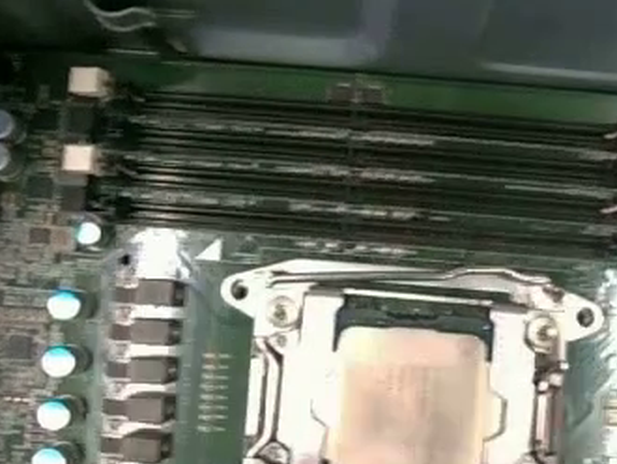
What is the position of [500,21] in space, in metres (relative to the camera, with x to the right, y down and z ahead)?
(0.045, -0.049, 0.174)

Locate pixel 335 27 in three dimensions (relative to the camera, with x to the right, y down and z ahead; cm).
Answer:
(0.7, -5.2, 19.2)

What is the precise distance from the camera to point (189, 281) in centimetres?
20.3

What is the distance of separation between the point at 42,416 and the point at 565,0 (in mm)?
161

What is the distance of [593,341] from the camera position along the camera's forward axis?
196mm

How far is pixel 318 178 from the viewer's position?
0.203m

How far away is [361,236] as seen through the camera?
202 millimetres

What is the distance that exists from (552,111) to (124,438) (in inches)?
5.69

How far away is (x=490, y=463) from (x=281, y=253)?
0.257 ft

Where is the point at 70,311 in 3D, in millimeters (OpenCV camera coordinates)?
(-62, 21, 196)

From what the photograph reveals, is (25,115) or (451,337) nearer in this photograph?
(451,337)

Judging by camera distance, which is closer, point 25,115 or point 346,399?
point 346,399

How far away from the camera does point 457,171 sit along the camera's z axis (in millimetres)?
202

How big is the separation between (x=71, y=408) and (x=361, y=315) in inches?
3.14

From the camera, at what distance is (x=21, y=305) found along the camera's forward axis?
0.205 metres

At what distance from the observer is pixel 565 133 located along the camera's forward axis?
0.659 ft

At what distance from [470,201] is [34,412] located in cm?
13.1

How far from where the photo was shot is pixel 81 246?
206 millimetres

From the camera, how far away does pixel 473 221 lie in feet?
0.657

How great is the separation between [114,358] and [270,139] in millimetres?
72
